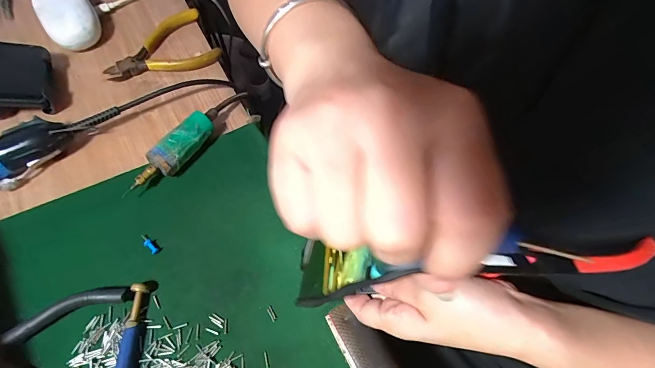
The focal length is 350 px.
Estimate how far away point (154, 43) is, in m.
0.374
